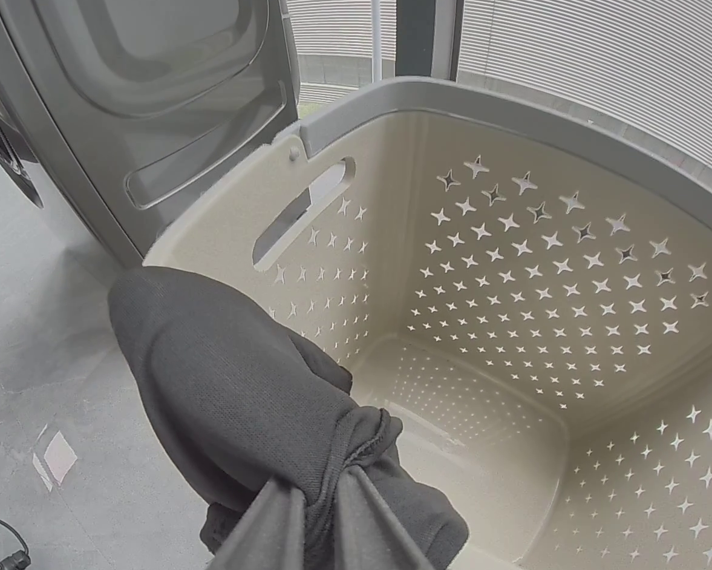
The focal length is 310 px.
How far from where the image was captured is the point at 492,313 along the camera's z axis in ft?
1.104

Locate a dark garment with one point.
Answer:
[238,388]

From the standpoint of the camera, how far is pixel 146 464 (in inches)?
13.51

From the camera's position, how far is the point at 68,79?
6.72 inches

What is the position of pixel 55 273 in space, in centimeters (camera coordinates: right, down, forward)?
(-74.1, -3.6, 57.1)

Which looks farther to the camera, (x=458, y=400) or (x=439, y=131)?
(x=458, y=400)

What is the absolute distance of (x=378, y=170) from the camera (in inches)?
9.78

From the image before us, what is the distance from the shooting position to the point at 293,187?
0.588 feet

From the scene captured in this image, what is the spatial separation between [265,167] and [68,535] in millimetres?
574

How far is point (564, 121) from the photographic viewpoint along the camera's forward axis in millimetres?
184

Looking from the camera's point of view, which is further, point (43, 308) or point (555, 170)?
point (43, 308)

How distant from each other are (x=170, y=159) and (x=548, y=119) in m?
0.365

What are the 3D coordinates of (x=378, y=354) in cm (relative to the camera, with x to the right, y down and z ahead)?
(3.3, 9.9, 44.3)

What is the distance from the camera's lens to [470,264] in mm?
307

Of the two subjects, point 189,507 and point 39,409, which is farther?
point 39,409

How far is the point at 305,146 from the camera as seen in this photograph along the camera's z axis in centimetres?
17.5

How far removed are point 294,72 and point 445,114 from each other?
347 mm

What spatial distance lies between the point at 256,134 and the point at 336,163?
279 mm
